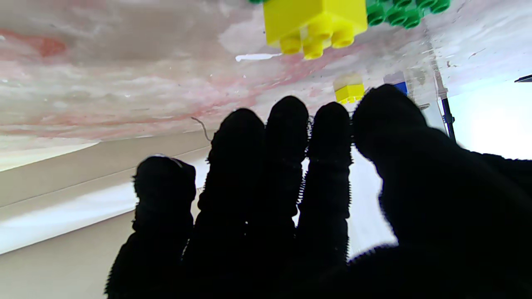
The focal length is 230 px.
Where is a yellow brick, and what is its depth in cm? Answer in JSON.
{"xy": [311, 25], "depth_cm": 9.3}
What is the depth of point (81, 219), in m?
0.40
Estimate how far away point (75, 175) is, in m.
0.41
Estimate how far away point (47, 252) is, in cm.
36.8
